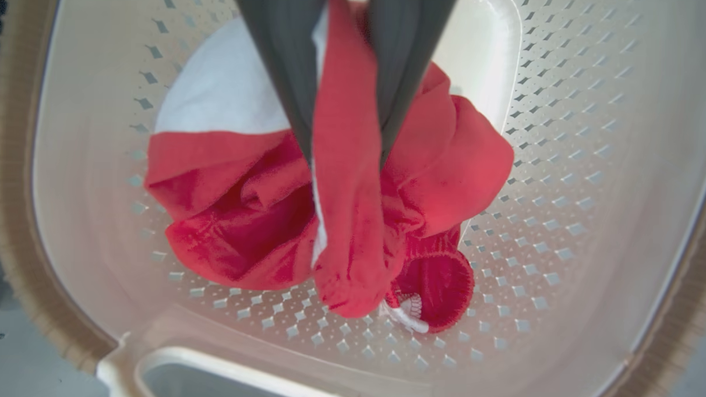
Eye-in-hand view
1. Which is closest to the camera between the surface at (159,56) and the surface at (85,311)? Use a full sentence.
In the comparison between the surface at (159,56) and the surface at (85,311), the closer to the camera is the surface at (85,311).
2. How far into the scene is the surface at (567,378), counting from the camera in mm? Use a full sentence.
Looking through the camera, the surface at (567,378) is about 92 millimeters away.
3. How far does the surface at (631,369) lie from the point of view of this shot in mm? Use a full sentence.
From the viewpoint of this photo, the surface at (631,369) is 83 millimeters away.
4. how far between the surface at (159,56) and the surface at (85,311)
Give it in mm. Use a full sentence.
The direct distance between the surface at (159,56) and the surface at (85,311) works out to 115 millimeters.
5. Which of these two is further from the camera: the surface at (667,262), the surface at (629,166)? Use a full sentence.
Between the surface at (629,166) and the surface at (667,262), the one that lies farther from the camera is the surface at (629,166).
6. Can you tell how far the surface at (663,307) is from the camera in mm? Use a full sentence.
Seen from the camera, the surface at (663,307) lies at a depth of 83 millimeters.
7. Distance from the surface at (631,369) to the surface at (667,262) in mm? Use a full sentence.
Taking depth into account, the surface at (667,262) and the surface at (631,369) are 36 millimeters apart.
